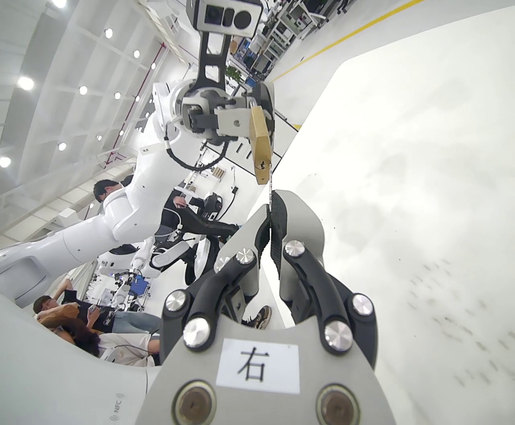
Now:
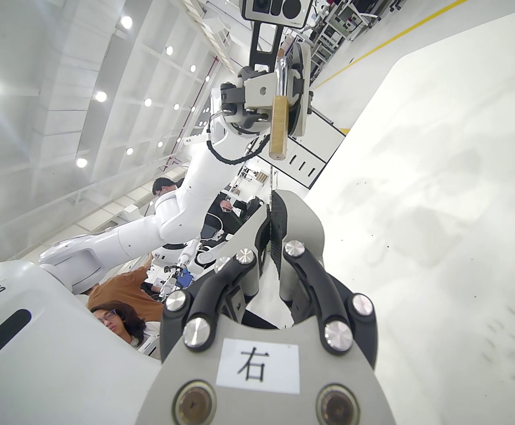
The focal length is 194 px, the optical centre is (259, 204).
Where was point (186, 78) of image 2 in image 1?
[129, 64]
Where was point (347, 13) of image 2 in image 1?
[297, 11]
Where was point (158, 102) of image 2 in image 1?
[95, 90]
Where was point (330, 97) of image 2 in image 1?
[283, 93]
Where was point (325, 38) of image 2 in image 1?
[277, 34]
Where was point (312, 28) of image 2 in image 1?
[264, 23]
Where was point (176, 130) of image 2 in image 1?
[118, 121]
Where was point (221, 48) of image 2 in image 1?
[169, 34]
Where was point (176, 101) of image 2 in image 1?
[116, 89]
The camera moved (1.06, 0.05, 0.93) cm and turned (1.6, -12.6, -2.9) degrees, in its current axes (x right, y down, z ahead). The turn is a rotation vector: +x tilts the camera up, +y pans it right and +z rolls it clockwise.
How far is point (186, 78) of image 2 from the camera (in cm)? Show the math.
Match in image 1: (129, 64)
Lens distortion: too large to triangulate
Estimated depth ≈ 557.1 cm
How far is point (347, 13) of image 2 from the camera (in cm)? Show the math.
Match in image 1: (297, 11)
Lens distortion: too large to triangulate
Estimated depth ≈ 377.6 cm
